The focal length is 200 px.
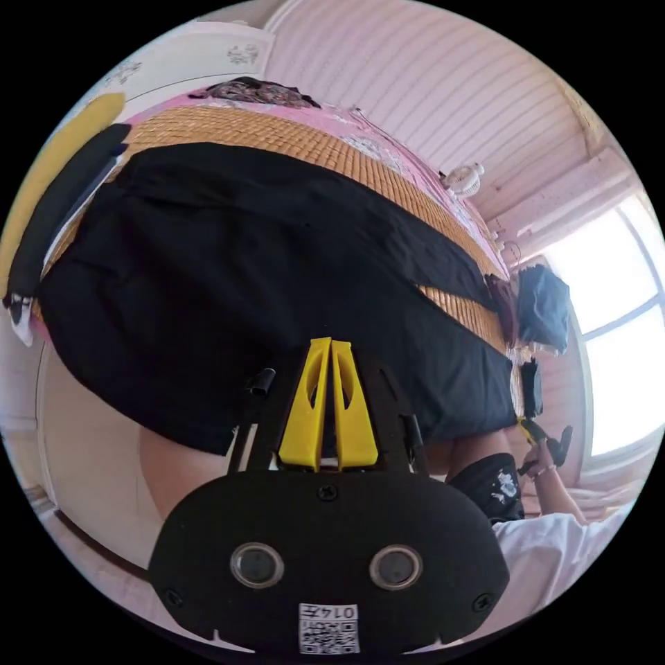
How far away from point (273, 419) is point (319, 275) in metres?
0.170

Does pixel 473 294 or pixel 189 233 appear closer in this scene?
pixel 189 233

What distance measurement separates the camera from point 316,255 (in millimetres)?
212

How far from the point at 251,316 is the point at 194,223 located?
129 millimetres

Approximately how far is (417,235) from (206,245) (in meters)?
0.399

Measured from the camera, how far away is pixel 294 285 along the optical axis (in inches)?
7.45

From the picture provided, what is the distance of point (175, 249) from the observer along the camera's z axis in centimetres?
13.6

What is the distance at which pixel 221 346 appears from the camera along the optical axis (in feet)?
0.467

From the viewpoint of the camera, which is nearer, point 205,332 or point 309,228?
point 205,332

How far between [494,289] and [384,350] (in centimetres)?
60.3

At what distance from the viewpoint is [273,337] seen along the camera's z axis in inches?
6.42

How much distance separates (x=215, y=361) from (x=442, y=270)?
0.444m

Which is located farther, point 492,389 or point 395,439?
point 492,389

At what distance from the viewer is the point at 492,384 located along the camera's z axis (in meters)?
0.365

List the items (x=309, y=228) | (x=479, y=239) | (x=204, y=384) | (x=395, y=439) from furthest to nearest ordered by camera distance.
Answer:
(x=479, y=239), (x=309, y=228), (x=204, y=384), (x=395, y=439)

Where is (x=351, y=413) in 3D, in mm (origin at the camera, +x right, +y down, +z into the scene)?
(7, 30, 75)

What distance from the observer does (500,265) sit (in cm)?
86.9

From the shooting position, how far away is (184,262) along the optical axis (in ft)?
0.454

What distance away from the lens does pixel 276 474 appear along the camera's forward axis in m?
0.049

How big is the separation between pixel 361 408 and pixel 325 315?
13.2 cm

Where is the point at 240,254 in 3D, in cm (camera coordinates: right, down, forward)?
(-9.3, -8.3, 16.7)

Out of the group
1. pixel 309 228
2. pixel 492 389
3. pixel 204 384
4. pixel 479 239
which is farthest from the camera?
pixel 479 239

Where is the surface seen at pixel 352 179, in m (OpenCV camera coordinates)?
(0.037, -0.333, 0.326)
